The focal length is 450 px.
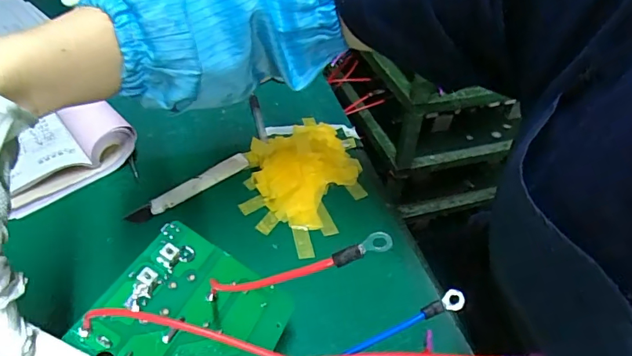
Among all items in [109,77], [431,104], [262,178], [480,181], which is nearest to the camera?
[109,77]

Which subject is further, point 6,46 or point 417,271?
point 417,271

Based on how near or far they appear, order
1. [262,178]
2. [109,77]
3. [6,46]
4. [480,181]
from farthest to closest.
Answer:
[480,181] > [262,178] > [109,77] > [6,46]

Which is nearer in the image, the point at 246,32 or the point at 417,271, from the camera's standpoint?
the point at 246,32

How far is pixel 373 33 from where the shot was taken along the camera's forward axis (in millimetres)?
293

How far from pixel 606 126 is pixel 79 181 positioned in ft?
1.473

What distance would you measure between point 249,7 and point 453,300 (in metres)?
0.218

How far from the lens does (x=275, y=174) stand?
0.473 m

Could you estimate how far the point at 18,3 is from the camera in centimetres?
75.7

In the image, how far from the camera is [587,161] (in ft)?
0.735

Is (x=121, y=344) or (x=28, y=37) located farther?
(x=121, y=344)

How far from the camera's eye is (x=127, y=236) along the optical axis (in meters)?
0.418

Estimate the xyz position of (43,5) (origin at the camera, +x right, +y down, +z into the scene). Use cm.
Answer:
(-46.8, -29.6, 78.0)

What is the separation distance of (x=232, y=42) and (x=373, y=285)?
0.233 meters

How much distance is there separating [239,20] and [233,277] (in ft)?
0.574

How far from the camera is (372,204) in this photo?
1.543 feet

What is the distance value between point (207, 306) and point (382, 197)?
0.765ft

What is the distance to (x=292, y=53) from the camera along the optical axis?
32.5 centimetres

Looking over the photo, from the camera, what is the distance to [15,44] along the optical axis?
0.686 ft

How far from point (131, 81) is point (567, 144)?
241 mm

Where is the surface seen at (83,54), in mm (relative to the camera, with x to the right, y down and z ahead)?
(-120, -64, 234)

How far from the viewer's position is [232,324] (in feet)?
1.005

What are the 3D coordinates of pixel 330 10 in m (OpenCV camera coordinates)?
(0.009, -0.109, 0.295)
